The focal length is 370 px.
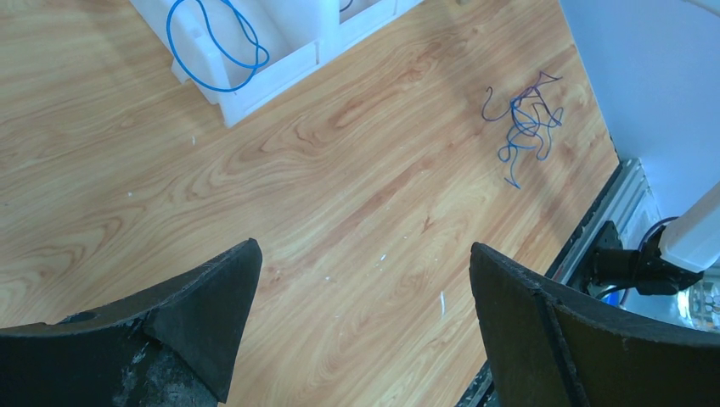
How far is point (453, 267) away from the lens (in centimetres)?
46.0

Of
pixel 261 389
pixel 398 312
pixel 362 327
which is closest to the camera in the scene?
pixel 261 389

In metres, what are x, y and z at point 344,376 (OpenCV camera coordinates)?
(-0.022, 0.170, 0.366)

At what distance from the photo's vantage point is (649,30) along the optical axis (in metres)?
0.658

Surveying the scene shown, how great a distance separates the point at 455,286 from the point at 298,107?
0.284 m

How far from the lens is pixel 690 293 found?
83.4 cm

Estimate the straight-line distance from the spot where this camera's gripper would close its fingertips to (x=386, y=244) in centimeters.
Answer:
26.0

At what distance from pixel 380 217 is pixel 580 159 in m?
0.456

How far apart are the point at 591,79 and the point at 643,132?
0.155 metres

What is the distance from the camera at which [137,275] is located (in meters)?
0.276

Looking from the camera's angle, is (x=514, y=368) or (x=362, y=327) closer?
(x=514, y=368)

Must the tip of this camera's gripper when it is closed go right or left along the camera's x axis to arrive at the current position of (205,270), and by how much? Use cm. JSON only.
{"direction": "left", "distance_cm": 4.5}

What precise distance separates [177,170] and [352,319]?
0.216 metres

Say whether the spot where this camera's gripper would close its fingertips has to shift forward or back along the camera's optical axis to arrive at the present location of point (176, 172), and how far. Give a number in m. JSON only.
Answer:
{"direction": "forward", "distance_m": 0.147}

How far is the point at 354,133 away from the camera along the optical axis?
394mm

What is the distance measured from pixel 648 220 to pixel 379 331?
728mm

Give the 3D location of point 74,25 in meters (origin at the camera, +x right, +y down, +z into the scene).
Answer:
(-0.214, -0.133, 0.266)

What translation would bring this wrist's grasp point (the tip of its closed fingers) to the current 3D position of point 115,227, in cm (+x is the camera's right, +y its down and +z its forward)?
(-18.5, -0.2, 12.2)

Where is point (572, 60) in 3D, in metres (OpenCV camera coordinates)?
(0.379, -0.270, 0.669)

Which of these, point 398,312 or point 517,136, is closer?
point 398,312

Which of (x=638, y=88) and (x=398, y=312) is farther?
(x=638, y=88)

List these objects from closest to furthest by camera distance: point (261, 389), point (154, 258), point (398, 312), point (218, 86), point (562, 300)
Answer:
point (562, 300), point (218, 86), point (154, 258), point (261, 389), point (398, 312)

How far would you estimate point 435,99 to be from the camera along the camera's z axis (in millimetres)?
465

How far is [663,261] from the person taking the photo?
1.737 feet

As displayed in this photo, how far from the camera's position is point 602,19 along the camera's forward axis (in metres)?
0.694

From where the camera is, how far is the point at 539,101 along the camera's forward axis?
59.7 centimetres

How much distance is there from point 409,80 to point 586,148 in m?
0.423
